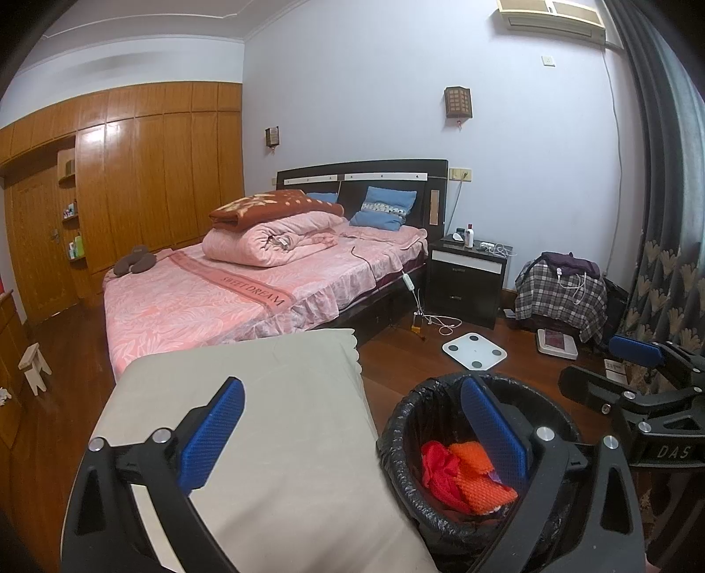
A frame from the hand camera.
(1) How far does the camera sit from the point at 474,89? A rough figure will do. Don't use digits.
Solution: fifty-one inches
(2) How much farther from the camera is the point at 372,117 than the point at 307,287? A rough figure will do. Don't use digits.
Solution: thirty inches
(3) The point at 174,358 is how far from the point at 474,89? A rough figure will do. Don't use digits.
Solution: eighty-six inches
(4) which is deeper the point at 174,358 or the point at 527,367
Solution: the point at 527,367
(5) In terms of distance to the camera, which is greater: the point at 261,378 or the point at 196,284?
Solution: the point at 196,284
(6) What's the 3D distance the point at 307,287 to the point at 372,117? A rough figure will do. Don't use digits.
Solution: sixty-six inches
